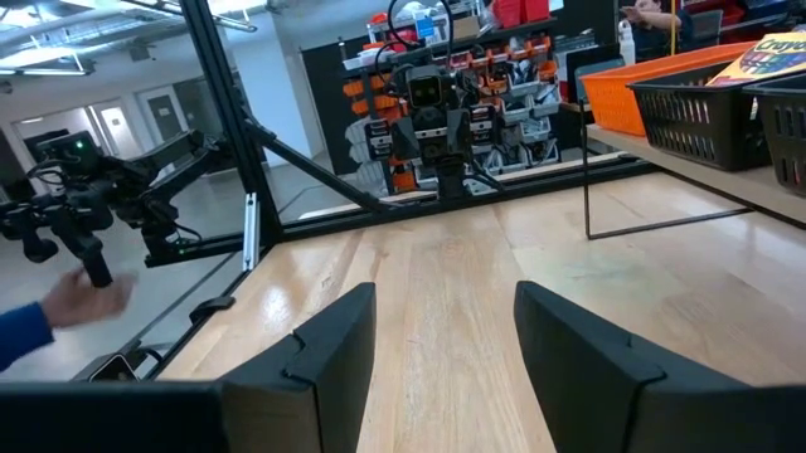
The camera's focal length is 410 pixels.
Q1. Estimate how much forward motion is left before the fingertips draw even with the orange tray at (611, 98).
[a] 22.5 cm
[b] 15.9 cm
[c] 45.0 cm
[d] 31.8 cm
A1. d

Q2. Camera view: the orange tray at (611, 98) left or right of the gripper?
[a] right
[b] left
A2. a

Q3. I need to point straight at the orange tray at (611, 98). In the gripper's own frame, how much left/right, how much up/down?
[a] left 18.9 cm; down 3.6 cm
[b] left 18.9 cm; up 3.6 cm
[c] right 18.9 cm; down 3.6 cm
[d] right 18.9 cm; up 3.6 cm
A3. d

